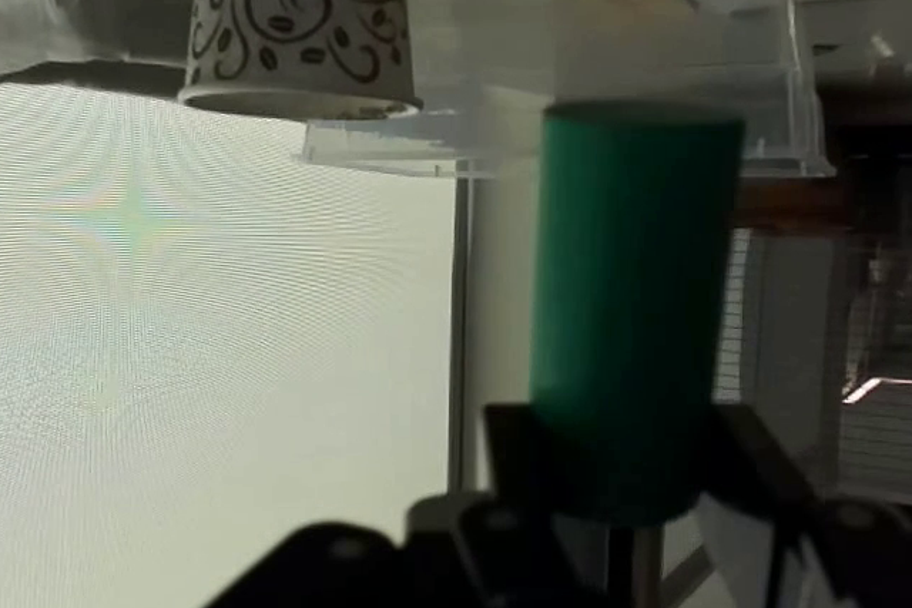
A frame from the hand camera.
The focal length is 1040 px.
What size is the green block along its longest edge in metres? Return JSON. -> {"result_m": 0.059}
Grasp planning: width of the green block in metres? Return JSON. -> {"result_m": 0.027}
